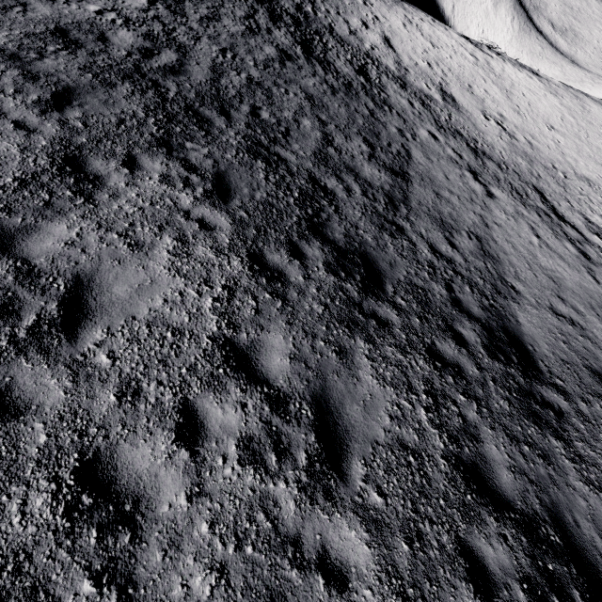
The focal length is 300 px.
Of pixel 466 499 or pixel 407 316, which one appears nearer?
pixel 466 499

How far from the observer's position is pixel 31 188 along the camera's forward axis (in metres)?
5.33

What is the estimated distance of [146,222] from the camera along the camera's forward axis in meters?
5.74

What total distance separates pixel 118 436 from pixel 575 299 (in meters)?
13.2

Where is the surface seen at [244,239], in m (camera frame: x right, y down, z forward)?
(-1.19, -1.29, 6.31)

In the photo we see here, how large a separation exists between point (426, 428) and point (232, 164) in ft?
24.7

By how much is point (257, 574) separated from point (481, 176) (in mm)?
17753

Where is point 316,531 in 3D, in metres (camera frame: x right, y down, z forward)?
(0.19, 2.76, 3.60)

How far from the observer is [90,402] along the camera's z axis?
12.1ft

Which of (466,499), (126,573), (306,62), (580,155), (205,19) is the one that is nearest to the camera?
(126,573)

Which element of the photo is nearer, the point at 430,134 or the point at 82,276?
the point at 82,276

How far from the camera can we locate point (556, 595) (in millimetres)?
3975

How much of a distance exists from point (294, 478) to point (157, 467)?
5.50 ft

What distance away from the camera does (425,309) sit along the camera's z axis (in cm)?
707

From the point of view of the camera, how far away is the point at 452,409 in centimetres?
542

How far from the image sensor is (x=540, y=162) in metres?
18.7

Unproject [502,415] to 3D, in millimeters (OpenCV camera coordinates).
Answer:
(3839, 2174, 5727)

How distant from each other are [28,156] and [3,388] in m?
4.66

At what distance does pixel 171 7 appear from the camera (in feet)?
39.4

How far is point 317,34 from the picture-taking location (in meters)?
17.3

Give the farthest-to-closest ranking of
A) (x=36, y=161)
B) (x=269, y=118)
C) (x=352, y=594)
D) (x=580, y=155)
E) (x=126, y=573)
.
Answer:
(x=580, y=155) > (x=269, y=118) > (x=36, y=161) > (x=352, y=594) > (x=126, y=573)

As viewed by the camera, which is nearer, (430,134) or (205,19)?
(205,19)

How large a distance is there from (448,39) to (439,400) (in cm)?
3322
